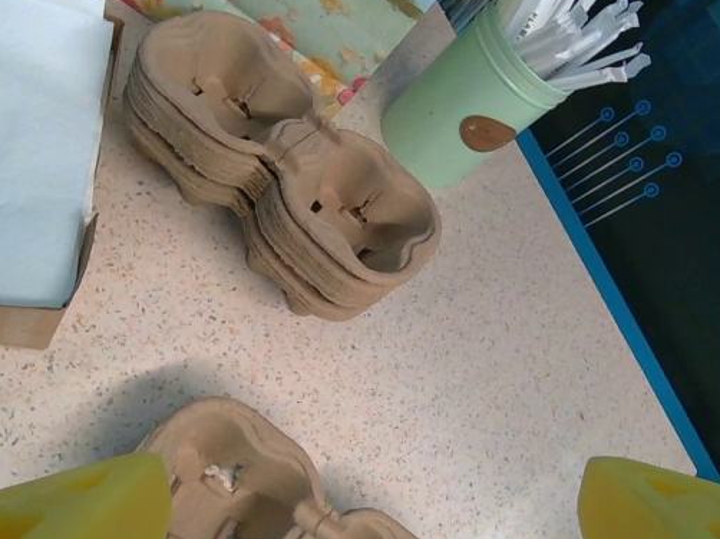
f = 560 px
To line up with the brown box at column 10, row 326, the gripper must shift left.
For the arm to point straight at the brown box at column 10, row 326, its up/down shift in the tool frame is 7 cm down.
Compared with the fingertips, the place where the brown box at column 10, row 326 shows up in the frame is higher.
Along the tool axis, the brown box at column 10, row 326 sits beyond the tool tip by 16 cm.
